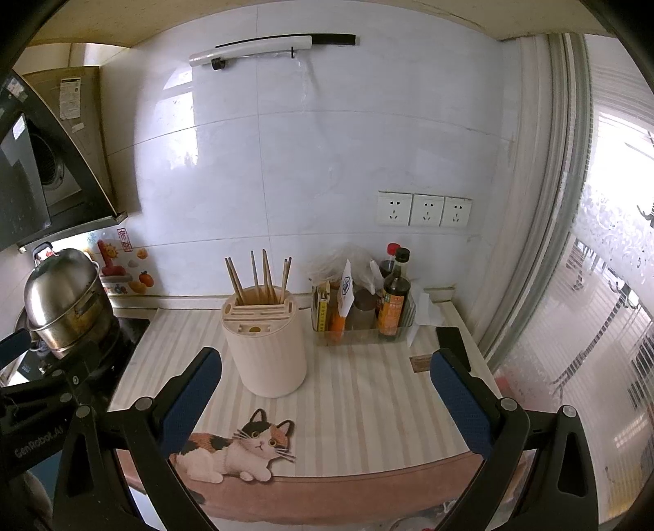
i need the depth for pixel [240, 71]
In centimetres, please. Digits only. 36.5
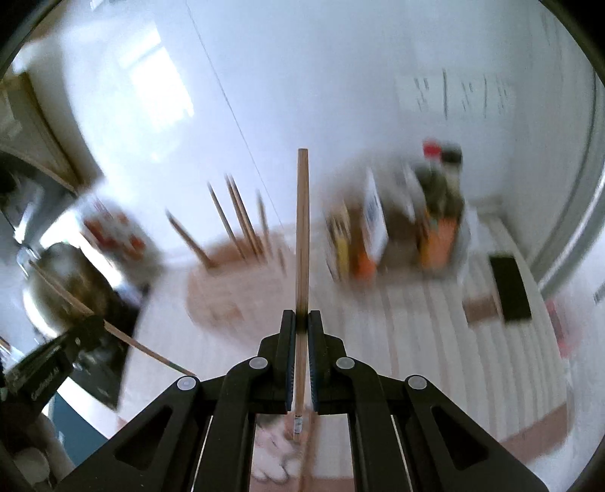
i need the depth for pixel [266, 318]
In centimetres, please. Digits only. 22.1
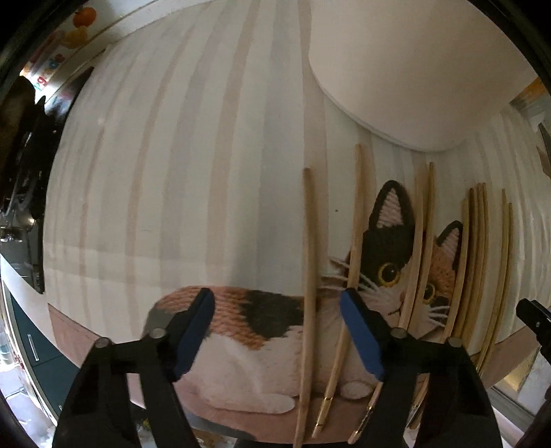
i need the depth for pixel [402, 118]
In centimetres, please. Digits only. 9.6
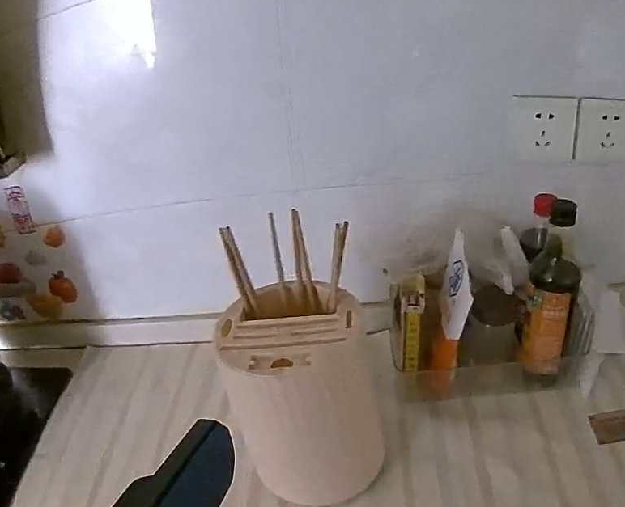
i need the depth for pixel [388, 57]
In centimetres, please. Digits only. 53.3
